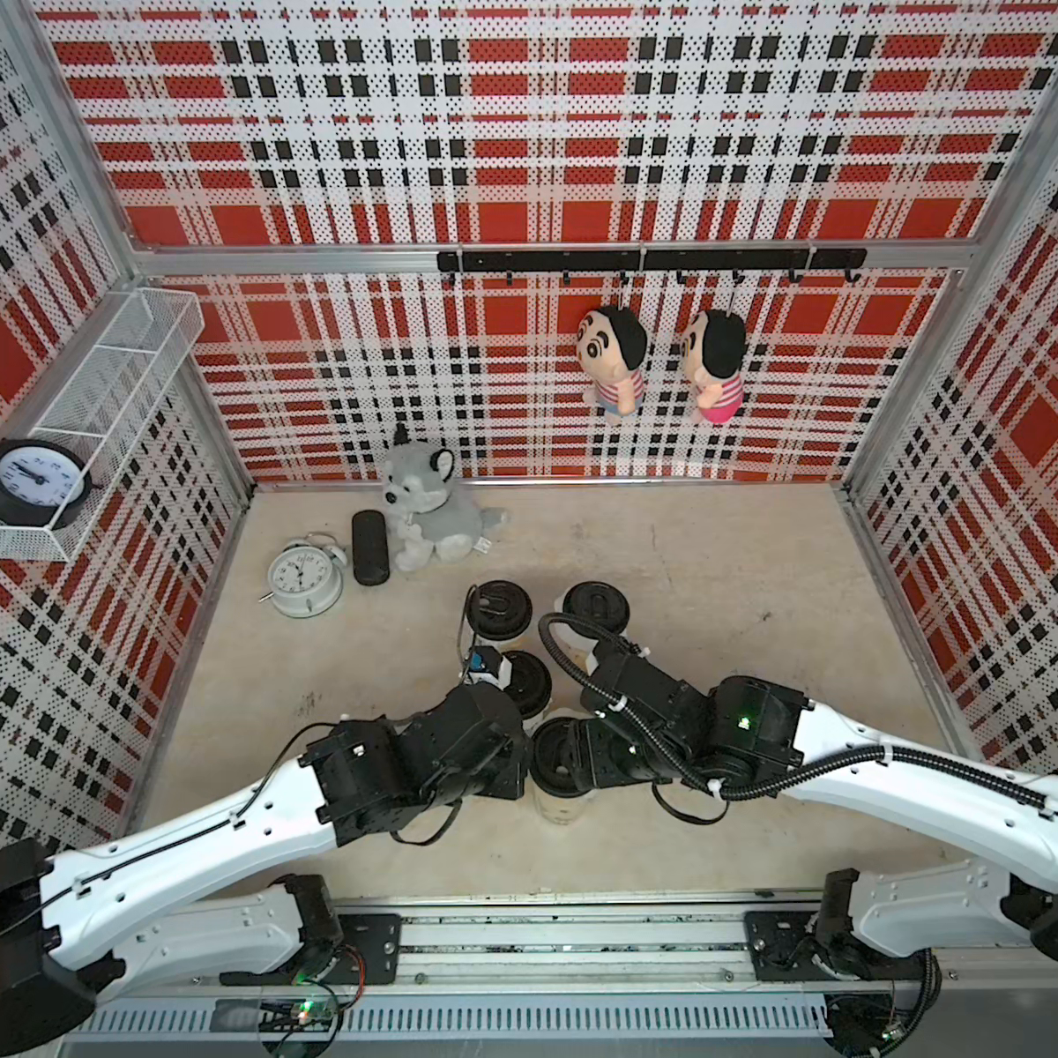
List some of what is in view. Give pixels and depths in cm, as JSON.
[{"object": "far right paper cup", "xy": [556, 811], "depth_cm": 85.6}, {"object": "aluminium base rail", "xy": [417, 980], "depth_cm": 73.0}, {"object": "hanging doll pink dress", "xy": [716, 341], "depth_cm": 97.5}, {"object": "black hook rail", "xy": [794, 262], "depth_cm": 91.1}, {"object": "white alarm clock", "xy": [306, 580], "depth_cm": 104.7}, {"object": "white wire basket shelf", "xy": [63, 469], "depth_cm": 67.4}]
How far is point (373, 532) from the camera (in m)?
1.15
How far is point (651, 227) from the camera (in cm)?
90.4
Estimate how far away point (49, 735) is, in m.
0.77
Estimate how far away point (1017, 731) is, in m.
0.88
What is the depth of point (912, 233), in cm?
90.8
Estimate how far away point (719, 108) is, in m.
0.79
